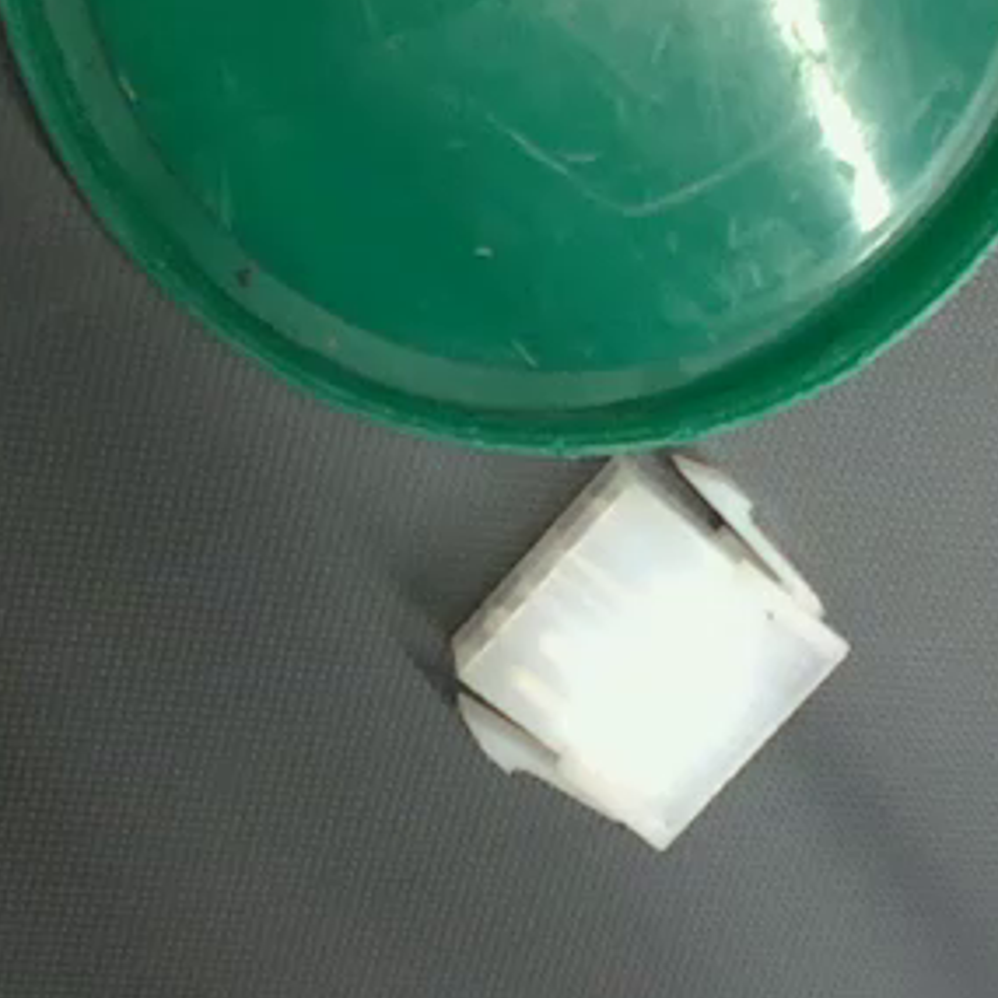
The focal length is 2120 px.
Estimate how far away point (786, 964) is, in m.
0.201
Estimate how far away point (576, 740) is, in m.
0.181
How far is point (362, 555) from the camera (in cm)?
18.3
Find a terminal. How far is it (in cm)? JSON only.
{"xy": [649, 653], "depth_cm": 18.0}
